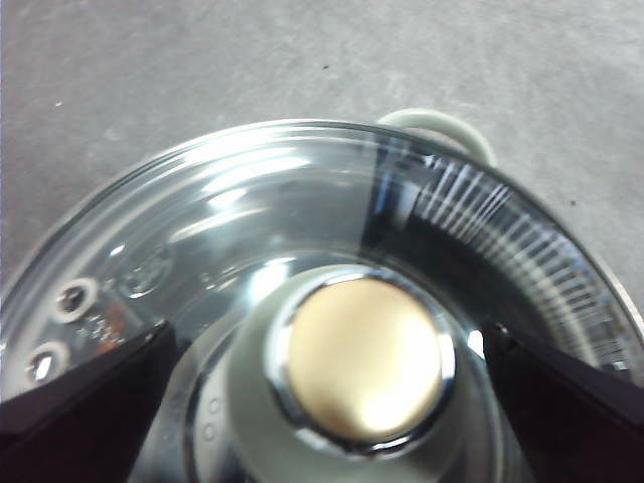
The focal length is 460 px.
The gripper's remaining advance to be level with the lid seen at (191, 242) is 3.1 inches.
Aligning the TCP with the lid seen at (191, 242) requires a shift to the left.
